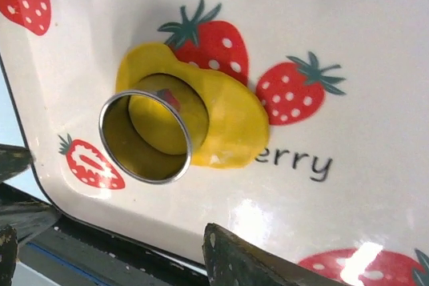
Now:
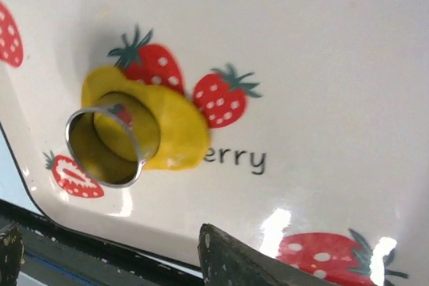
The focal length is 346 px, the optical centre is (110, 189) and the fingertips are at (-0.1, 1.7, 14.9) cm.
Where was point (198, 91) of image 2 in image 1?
[265, 81]
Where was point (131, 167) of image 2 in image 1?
[167, 161]
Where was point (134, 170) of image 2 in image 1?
[176, 165]
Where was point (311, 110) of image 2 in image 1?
[404, 115]
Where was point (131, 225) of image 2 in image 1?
[152, 222]
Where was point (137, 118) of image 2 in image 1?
[186, 106]
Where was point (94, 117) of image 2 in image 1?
[129, 102]
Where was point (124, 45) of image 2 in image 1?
[181, 19]
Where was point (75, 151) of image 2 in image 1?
[107, 138]
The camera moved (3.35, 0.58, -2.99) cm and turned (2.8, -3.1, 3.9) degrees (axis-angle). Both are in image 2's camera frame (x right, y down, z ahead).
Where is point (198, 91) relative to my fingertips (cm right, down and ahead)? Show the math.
Same point in image 1: (265, 81)
Lens distortion: small
Without the rotation = (265, 81) rotated by (-2.8, 3.1, -3.9) degrees = (278, 86)
Parallax in x = 278 - 198 = 80 px
Pixels from centre = 278 - 110 = 168 px
Depth = (focal length * move right - pixels from centre * move ahead) / parallax = (346 * 3.35 - 168 * (-2.99)) / 80 = (1159.1 - (-502.32)) / 80 = 1661.42 / 80 = 20.8 cm
Right of the camera = (x - centre x) * depth / focal length = (198 - 110) * 20.8 / 346 = 5.3 cm
Down from the camera = (y - centre y) * depth / focal length = (91 - 189) * 20.8 / 346 = -5.9 cm
Offset = (right, down, depth) - fingertips = (5.3, -5.9, 20.8) - (-0.1, 1.7, 14.9) = (5.4, -7.6, 5.9) cm
If I closed now, would that point be between the fingertips? no
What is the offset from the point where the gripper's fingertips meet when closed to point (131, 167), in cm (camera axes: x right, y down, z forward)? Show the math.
Same point in image 1: (167, 161)
Lens distortion: small
Without the rotation = (167, 161) rotated by (-2.8, 3.1, -3.9) degrees = (185, 173)
Parallax in x = 185 - 131 = 54 px
Pixels from centre = 185 - 110 = 75 px
Depth = (focal length * move right - pixels from centre * move ahead) / parallax = (346 * 3.35 - 75 * (-2.99)) / 54 = (1159.1 - (-224.25)) / 54 = 1383.35 / 54 = 25.6 cm
Right of the camera = (x - centre x) * depth / focal length = (131 - 110) * 25.6 / 346 = 1.6 cm
Down from the camera = (y - centre y) * depth / focal length = (167 - 189) * 25.6 / 346 = -1.6 cm
Offset = (right, down, depth) - fingertips = (1.6, -1.6, 25.6) - (-0.1, 1.7, 14.9) = (1.7, -3.3, 10.7) cm
If I closed now, would that point be between the fingertips? no
